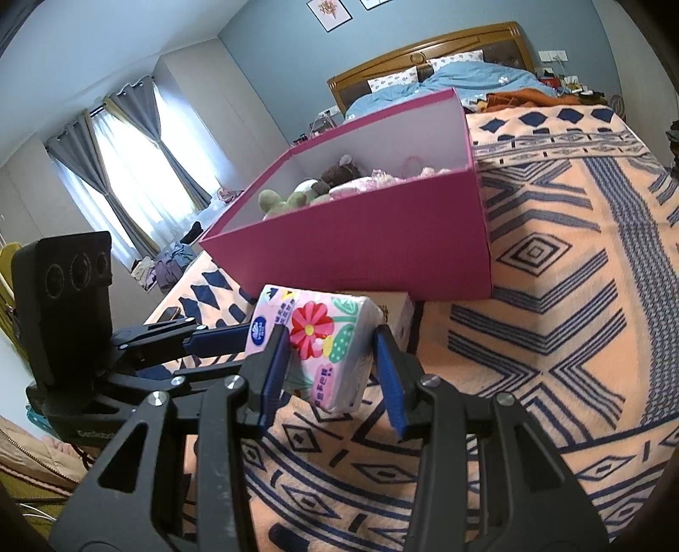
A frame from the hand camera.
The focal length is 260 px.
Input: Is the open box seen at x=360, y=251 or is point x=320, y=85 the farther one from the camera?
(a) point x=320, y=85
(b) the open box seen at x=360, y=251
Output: (a) point x=320, y=85
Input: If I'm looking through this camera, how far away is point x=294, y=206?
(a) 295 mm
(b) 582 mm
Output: (a) 295 mm
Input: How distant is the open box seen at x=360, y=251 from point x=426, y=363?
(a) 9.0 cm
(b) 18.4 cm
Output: (a) 9.0 cm
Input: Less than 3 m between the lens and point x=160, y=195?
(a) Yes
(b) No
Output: (a) Yes
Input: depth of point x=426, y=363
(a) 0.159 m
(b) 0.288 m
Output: (a) 0.159 m
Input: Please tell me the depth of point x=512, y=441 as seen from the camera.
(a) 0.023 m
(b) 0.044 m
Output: (b) 0.044 m
